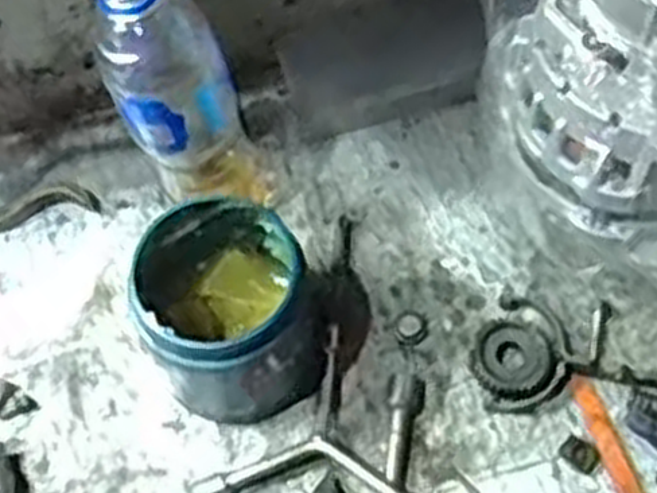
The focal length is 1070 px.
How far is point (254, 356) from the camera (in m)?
0.529
